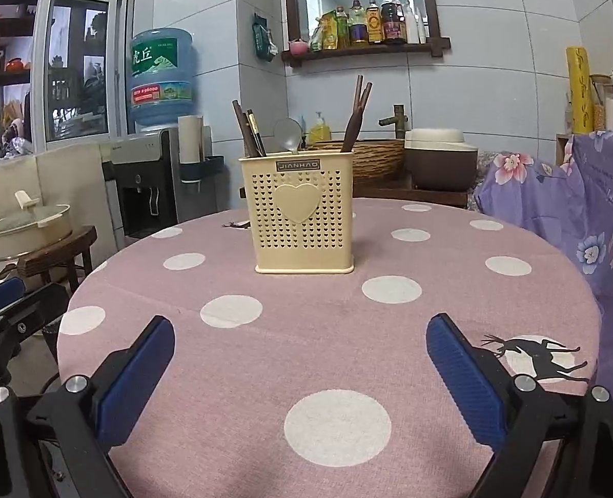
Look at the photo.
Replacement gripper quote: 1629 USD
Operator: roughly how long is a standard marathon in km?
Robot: A marathon is about 42.2 km long.
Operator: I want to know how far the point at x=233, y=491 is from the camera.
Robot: 139 millimetres
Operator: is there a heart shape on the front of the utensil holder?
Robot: Yes, there's a heart on its front.
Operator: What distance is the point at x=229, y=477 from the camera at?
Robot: 149 millimetres
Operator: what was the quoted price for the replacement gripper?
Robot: The quote was 1629 USD.
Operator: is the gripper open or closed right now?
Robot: Open.
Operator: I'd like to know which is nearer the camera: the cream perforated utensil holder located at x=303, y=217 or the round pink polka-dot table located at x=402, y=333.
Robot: the round pink polka-dot table
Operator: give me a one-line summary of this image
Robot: A gripper's two blue-padded fingers face a round pink table with white dots and a cream utensil holder, with bottles on a shelf against a tiled wall behind.
